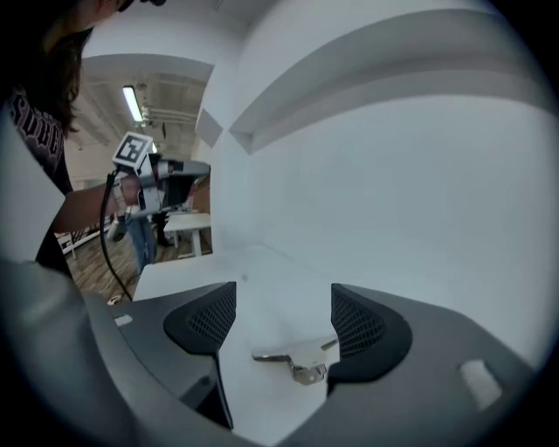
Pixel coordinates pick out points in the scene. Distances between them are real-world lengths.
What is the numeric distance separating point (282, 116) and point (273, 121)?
2.68 inches

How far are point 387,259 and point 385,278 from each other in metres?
0.055

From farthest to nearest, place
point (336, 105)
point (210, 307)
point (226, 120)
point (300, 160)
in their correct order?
point (226, 120) → point (300, 160) → point (336, 105) → point (210, 307)

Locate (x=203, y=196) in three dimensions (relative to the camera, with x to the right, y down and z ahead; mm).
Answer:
(-1503, -485, 2330)

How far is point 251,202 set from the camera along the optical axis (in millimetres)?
833

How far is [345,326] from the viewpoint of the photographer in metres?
0.065

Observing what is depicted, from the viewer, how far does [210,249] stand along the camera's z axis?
218.7 cm

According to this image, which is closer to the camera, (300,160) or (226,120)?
(300,160)

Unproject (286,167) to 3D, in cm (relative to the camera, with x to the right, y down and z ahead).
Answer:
(2.1, -24.4, 56.3)

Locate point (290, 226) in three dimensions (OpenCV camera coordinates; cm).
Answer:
(4.0, 2.1, 58.1)

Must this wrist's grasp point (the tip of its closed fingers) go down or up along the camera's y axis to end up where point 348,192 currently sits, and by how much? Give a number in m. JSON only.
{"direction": "up", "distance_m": 0.141}

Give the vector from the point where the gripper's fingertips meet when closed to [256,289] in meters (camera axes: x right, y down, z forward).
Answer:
(-0.069, 0.154, 0.268)

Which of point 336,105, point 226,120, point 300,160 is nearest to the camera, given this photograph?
point 336,105

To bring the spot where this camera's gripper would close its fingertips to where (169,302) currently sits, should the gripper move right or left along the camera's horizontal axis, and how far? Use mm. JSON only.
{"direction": "left", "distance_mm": 48}

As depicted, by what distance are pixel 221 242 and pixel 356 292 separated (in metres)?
0.922

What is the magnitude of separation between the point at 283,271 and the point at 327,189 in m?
0.339

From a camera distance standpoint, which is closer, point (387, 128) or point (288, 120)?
point (387, 128)

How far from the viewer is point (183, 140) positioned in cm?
322.5

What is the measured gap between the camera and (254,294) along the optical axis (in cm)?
35.0

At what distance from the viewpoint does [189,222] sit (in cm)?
127.7

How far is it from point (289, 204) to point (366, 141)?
371 mm

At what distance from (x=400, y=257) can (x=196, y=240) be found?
151.5 centimetres

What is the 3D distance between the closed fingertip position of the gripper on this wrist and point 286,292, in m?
0.305

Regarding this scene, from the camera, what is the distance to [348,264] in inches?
15.24

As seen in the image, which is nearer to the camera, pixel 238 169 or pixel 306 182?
pixel 306 182

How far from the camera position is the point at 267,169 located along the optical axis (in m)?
0.668

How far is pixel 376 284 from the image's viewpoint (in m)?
0.314
